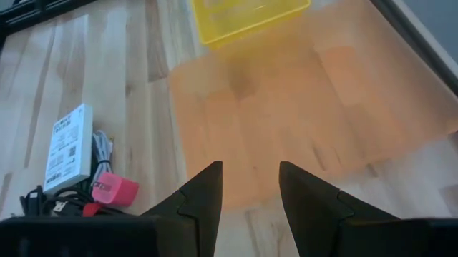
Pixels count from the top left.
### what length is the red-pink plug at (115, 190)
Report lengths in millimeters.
51

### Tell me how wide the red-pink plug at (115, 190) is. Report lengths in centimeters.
3.4

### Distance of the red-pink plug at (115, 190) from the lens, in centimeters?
27.7

